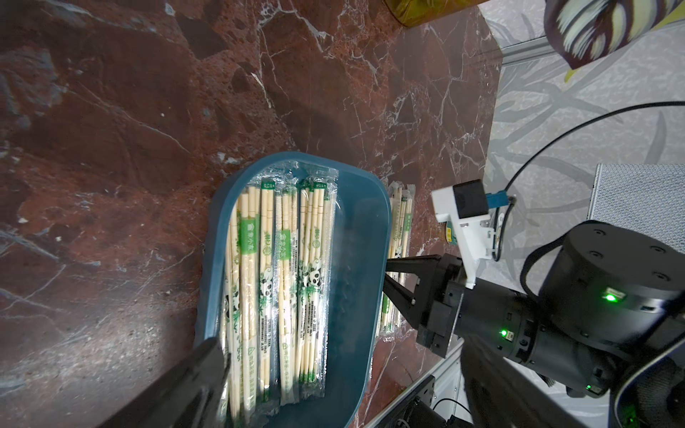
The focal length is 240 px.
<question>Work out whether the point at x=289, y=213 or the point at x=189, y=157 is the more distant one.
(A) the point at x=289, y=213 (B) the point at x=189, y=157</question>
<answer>(A) the point at x=289, y=213</answer>
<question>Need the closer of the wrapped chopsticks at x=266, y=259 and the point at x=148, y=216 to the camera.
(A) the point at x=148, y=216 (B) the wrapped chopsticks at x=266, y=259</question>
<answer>(A) the point at x=148, y=216</answer>
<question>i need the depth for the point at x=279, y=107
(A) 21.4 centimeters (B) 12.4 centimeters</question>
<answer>(A) 21.4 centimeters</answer>
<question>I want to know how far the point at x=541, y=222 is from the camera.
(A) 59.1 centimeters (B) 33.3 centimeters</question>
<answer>(A) 59.1 centimeters</answer>
